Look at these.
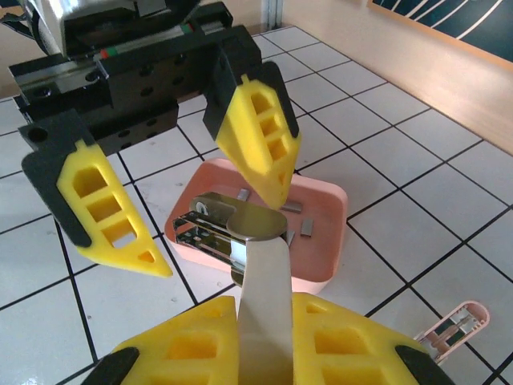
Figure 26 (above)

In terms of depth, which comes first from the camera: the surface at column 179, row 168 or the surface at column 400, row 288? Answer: In the depth comparison of the surface at column 179, row 168 and the surface at column 400, row 288, the closer one is the surface at column 400, row 288.
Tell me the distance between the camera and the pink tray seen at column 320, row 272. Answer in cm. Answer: The depth of the pink tray seen at column 320, row 272 is 34.1 cm.
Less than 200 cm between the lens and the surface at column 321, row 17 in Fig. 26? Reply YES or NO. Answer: YES
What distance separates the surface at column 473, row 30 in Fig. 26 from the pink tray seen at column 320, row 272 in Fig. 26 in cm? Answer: Between the surface at column 473, row 30 in Fig. 26 and the pink tray seen at column 320, row 272 in Fig. 26, the distance is 42.4 cm.
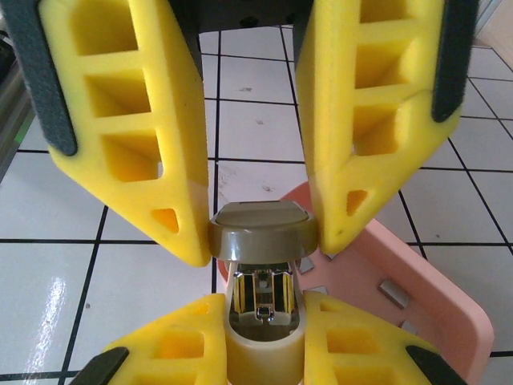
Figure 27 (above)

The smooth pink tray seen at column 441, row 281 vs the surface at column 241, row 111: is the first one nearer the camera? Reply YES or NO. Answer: YES
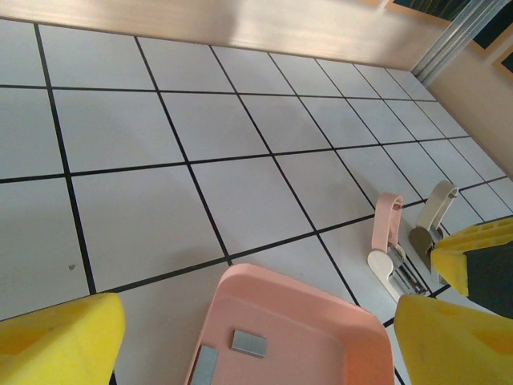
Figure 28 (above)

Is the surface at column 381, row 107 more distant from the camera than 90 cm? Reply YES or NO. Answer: NO
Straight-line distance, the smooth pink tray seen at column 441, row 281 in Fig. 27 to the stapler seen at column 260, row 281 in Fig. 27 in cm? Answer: The distance separating the smooth pink tray seen at column 441, row 281 in Fig. 27 and the stapler seen at column 260, row 281 in Fig. 27 is roughly 22.3 cm.
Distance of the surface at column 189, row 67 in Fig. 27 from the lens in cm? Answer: The surface at column 189, row 67 in Fig. 27 lies at roughly 8.0 cm from the camera.
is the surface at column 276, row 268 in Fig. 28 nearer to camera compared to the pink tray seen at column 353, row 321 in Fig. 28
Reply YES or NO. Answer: NO
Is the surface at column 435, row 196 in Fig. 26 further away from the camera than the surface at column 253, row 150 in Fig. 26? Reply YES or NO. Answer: YES
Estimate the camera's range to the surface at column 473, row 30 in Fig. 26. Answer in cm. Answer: Looking through the camera, the surface at column 473, row 30 in Fig. 26 is about 45.7 cm away.
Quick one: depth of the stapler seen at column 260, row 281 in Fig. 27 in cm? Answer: From where the picture was taken, the stapler seen at column 260, row 281 in Fig. 27 is about 8.0 cm away.
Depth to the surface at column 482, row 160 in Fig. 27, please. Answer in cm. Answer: Along the camera's viewing axis, the surface at column 482, row 160 in Fig. 27 is 39.6 cm out.
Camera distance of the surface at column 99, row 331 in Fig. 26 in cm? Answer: The distance from the camera to the surface at column 99, row 331 in Fig. 26 is 30.0 cm.
